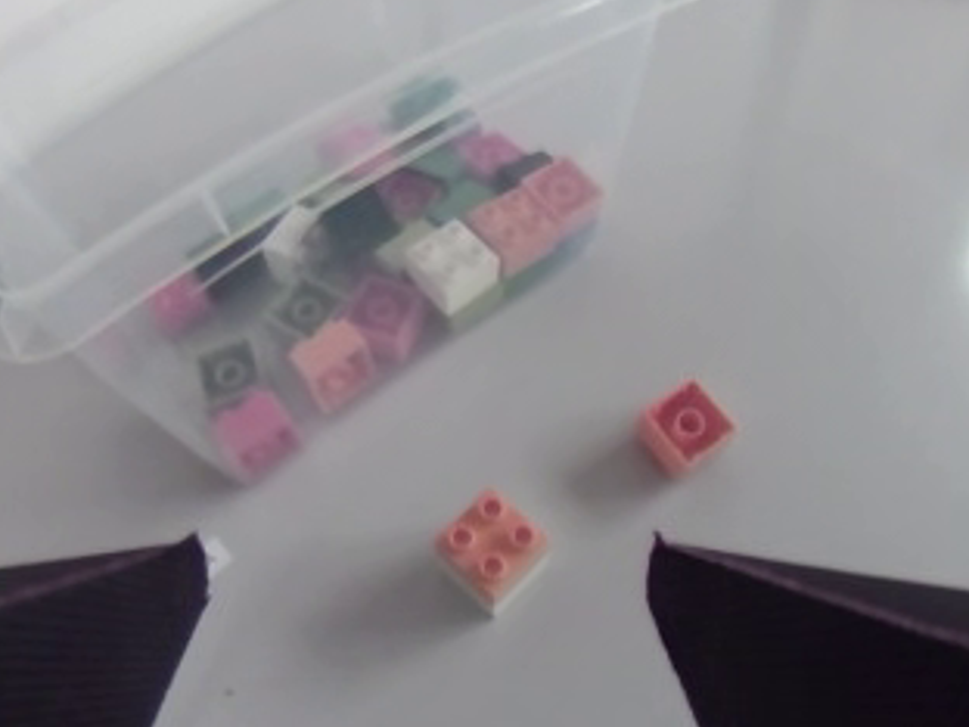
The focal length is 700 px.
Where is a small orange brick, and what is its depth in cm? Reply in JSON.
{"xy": [492, 548], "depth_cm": 25.4}
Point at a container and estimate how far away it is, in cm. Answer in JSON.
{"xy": [284, 150], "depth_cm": 17.7}
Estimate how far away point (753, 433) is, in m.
0.306
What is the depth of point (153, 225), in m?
0.167
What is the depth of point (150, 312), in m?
0.199
